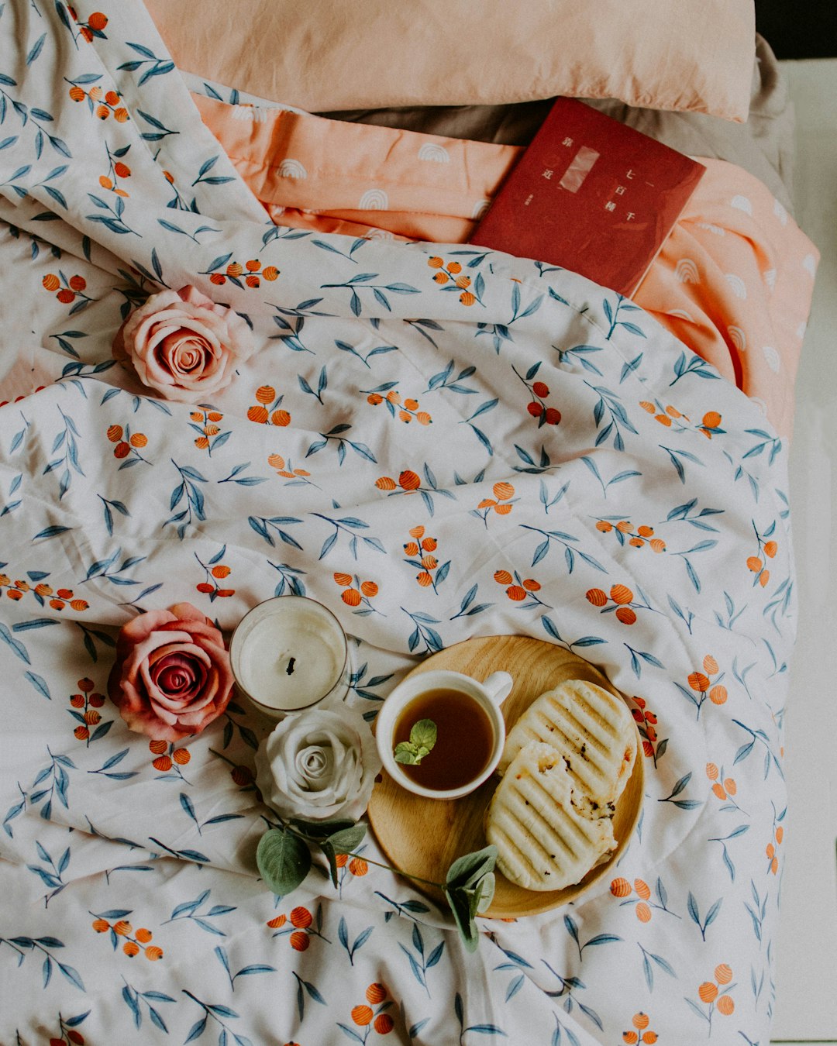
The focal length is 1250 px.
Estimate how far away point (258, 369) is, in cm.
98.1
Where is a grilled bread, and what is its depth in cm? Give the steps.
Pixel: (545, 822)
Endpoints: (520, 749), (565, 885)
Size in pixels = √((565 - 520)² + (885 - 749)²) = 143 px
Physical size ≈ 9.7 cm
Depth = focal length × physical size / size in pixels = 1250 × 9.7 / 143 = 84.8 cm
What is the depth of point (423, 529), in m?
0.92
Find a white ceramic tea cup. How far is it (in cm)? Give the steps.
Pixel: (441, 682)
Endpoints: (381, 761), (513, 679)
Size in pixels = √((513 - 381)² + (761 - 679)²) = 155 px
Physical size ≈ 10.7 cm
Depth = focal length × physical size / size in pixels = 1250 × 10.7 / 155 = 86.3 cm
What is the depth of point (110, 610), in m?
0.90
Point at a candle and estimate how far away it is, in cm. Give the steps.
Pixel: (290, 655)
Endpoints: (235, 631), (347, 681)
Size in pixels = √((347 - 235)² + (681 - 631)²) = 123 px
Physical size ≈ 8.7 cm
Depth = focal length × physical size / size in pixels = 1250 × 8.7 / 123 = 88.4 cm
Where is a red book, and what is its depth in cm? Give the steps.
Pixel: (590, 197)
Endpoints: (483, 218), (699, 180)
Size in pixels = √((699 - 483)² + (218 - 180)²) = 219 px
Physical size ≈ 17.9 cm
Depth = focal length × physical size / size in pixels = 1250 × 17.9 / 219 = 102.2 cm
